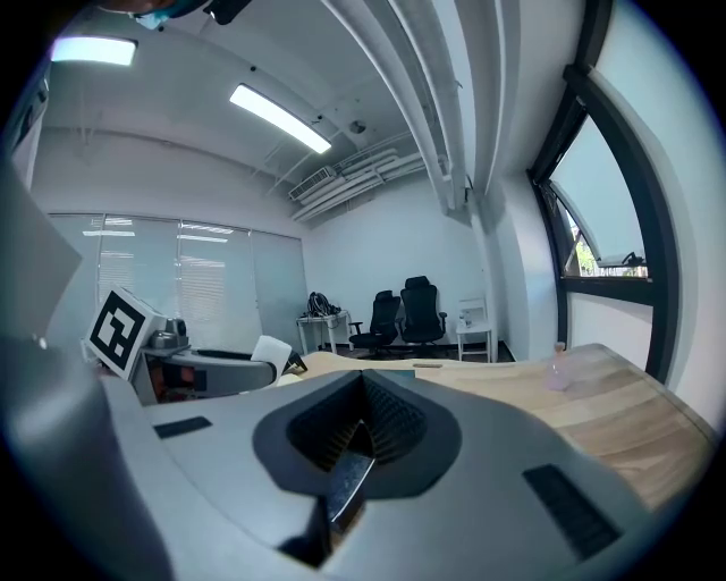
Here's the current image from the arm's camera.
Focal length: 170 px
depth reading for the surface at (314, 300) (metres): 2.8
distance from the surface at (376, 276) to the surface at (314, 300) (metres): 1.1
the surface at (260, 305) camera range (metres): 2.6
